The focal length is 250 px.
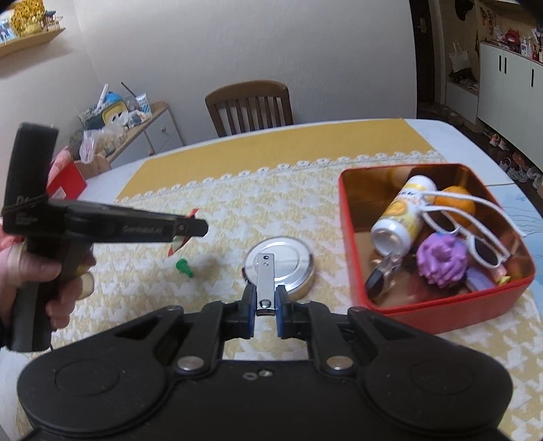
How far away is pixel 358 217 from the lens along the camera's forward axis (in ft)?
0.980

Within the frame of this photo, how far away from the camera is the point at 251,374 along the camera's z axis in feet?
0.177

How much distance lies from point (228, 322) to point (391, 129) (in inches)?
20.78

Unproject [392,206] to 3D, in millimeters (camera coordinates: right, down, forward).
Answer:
(131, -26, 239)

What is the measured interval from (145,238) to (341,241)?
0.215m

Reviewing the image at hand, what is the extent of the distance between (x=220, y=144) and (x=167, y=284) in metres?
0.383

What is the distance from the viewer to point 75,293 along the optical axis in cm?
15.9

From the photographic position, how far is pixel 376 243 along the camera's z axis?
9.50 inches

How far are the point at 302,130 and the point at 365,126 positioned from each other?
0.142m

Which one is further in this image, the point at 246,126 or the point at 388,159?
the point at 246,126

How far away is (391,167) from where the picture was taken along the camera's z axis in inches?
10.72

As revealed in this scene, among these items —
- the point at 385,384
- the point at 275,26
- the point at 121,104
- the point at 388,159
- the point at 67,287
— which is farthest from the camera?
the point at 121,104

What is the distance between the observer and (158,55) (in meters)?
0.925

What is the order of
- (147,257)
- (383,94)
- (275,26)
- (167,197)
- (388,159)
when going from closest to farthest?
1. (147,257)
2. (388,159)
3. (167,197)
4. (275,26)
5. (383,94)

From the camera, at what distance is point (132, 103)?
964 mm

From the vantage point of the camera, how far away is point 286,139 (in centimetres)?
50.5

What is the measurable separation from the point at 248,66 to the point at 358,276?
1.149 meters

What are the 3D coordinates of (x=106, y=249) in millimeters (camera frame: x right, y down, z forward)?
(-284, 32, 385)

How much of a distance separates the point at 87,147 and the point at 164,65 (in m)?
0.641

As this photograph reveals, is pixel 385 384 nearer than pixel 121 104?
Yes

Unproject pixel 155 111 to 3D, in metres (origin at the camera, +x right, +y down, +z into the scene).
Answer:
(-0.543, -0.595, 1.062)

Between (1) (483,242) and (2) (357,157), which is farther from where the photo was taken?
(2) (357,157)

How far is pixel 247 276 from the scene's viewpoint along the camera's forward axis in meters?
0.255
